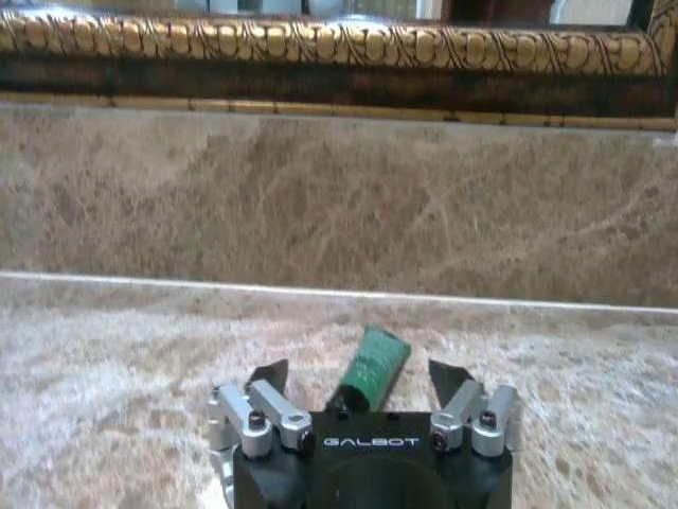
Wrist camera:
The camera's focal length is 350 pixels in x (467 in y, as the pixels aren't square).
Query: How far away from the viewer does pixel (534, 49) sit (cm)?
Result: About 27.0cm
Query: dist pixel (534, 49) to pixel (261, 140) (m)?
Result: About 0.233m
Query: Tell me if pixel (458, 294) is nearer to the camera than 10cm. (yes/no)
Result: No
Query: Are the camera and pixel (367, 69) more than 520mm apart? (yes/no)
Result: No
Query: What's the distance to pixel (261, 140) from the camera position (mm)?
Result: About 309mm
